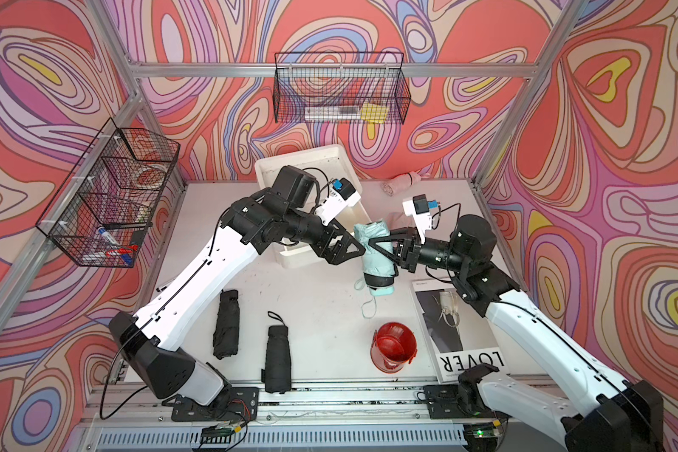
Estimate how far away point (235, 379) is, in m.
0.803
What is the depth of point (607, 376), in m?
0.417
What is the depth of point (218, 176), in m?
1.251
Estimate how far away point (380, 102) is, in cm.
102.5
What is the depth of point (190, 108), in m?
1.024
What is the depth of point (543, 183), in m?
0.912
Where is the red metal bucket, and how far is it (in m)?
(394, 345), 0.821 m
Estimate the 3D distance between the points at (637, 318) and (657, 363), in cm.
8.5
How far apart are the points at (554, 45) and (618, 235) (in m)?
0.529
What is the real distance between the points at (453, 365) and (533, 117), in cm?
77.7
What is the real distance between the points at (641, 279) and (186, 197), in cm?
130.5
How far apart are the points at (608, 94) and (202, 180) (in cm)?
125.7
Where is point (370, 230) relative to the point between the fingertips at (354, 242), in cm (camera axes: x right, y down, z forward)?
3.2, -2.7, -2.0
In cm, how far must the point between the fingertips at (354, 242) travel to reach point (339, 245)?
9.8
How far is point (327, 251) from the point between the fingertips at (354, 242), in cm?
10.1
